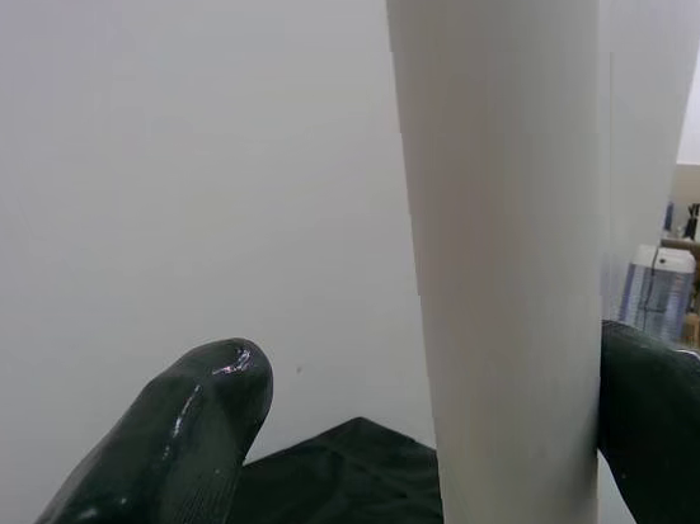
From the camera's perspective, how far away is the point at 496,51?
0.211ft

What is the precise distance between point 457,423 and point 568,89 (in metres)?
0.052

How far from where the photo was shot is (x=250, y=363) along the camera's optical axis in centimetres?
9.1

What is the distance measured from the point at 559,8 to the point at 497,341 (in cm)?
4.5

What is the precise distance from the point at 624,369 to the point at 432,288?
0.107 ft

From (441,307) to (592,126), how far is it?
3.3 cm

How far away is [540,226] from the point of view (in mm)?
69

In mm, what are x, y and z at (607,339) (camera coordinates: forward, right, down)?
(83, 43, 13)

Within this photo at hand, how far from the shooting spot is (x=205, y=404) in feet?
0.243

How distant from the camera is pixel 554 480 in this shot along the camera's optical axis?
78 millimetres

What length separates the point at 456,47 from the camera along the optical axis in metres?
0.066

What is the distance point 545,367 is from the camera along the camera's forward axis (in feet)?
0.239

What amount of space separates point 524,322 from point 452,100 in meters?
0.032

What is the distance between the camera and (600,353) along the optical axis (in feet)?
0.261

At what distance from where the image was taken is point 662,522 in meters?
0.069

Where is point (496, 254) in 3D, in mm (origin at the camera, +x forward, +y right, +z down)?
(70, 20, -1)

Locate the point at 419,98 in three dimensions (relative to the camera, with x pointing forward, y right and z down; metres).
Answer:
(0.071, 0.010, -0.023)

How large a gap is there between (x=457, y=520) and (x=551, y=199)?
5.6 cm
